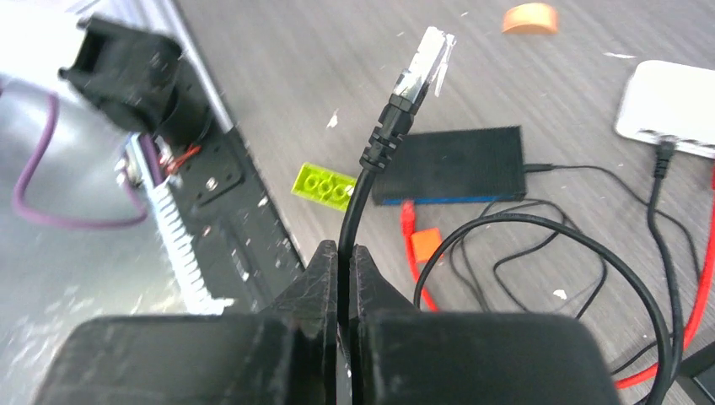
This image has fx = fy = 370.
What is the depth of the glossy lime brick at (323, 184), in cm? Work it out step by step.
Actual size ~ 3.5 cm
Edges: (318, 201), (329, 170)
Apparent size = sqrt((329 - 318)**2 + (201 - 170)**2) = 33 px
Distance = focal length * actual size / apparent size = 370 * 3.5 / 33 = 39.2 cm
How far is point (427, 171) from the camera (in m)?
0.341
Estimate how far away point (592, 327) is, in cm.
30.4
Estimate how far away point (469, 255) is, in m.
0.340
